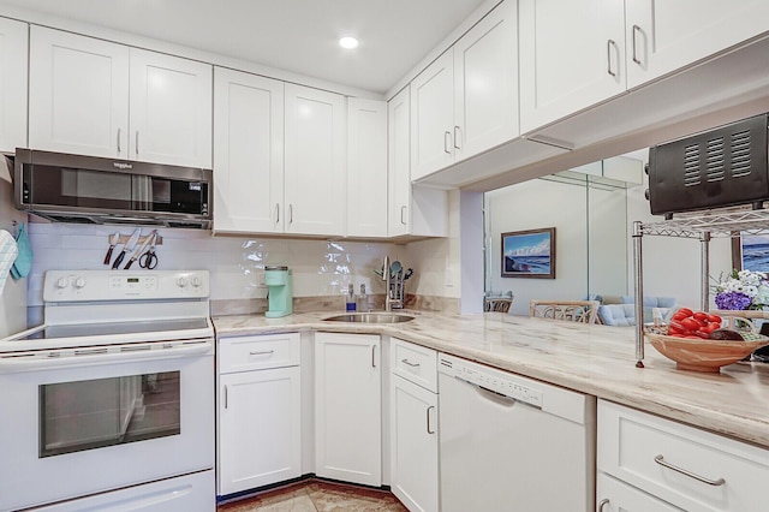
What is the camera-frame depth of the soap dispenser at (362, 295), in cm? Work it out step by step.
Edge pixels: (362, 283), (362, 311)
Actual span parallel to the image plane ≈ 21.0 cm
Apparent span = 311 − 283 = 28 px
Focal length ≈ 390 px
Distance from the camera = focal length × actual span ÷ apparent span = 390 × 21.0 ÷ 28 = 292.5 cm
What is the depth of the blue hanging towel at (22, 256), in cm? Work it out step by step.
Edge pixels: (22, 223), (16, 280)
Actual span parallel to the image plane ≈ 27.9 cm
Apparent span = √((22 − 16)² + (280 − 223)²) = 57 px
Distance from the camera = focal length × actual span ÷ apparent span = 390 × 27.9 ÷ 57 = 190.9 cm
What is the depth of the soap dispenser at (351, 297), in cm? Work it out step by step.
Edge pixels: (351, 283), (350, 312)
Actual span parallel to the image plane ≈ 20.5 cm
Apparent span = √((351 − 350)² + (312 − 283)²) = 29 px
Distance from the camera = focal length × actual span ÷ apparent span = 390 × 20.5 ÷ 29 = 275.7 cm
